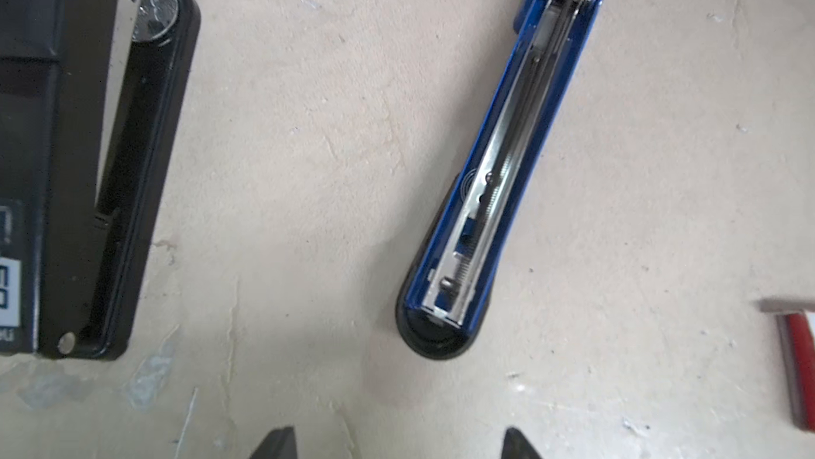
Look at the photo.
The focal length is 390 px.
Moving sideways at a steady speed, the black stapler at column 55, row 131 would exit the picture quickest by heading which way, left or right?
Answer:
Left.
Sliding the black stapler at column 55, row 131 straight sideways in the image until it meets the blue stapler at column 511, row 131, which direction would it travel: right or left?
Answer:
Right.
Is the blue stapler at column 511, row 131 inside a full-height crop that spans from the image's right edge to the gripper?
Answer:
Yes.
